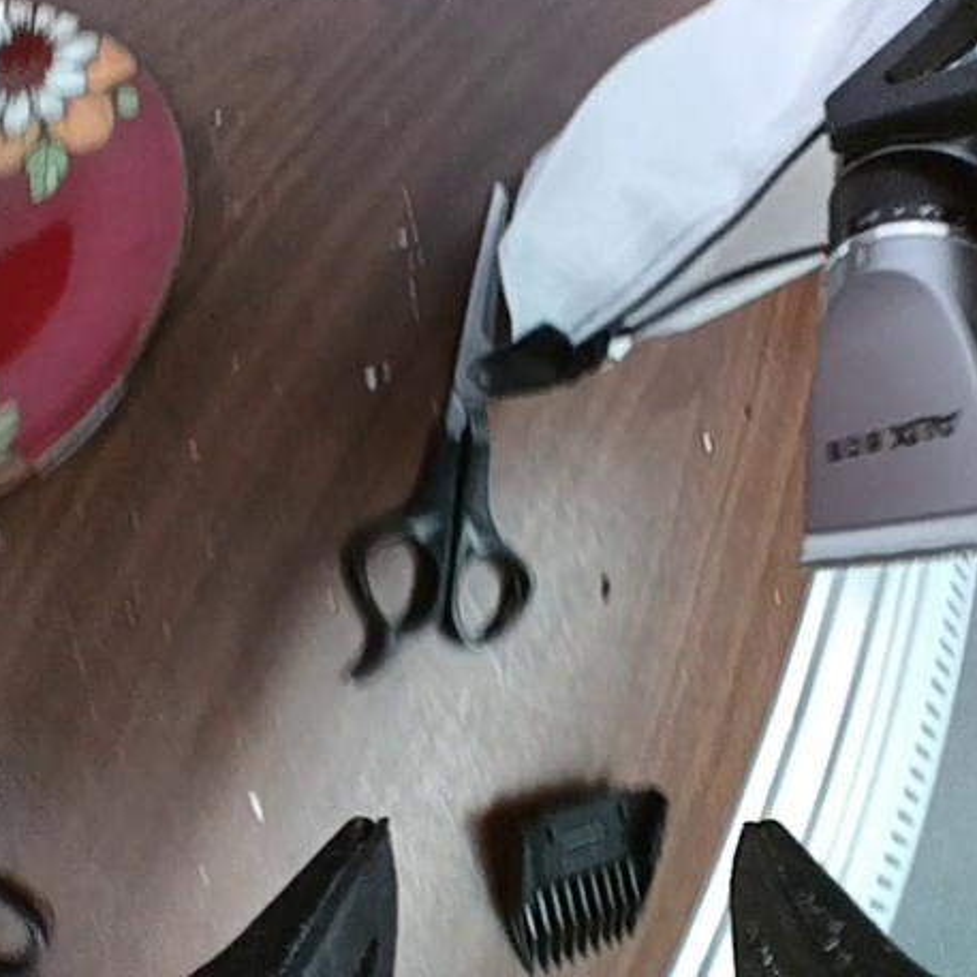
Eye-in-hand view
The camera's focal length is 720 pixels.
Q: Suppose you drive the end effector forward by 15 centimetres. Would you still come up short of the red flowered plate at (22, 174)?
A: No.
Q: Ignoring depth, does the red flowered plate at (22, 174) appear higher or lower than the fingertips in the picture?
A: In the picture, the red flowered plate at (22, 174) appears higher than the fingertips.
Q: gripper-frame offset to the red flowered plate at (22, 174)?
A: Move the gripper 5.9 inches left, 4.1 inches up and 4.1 inches forward.
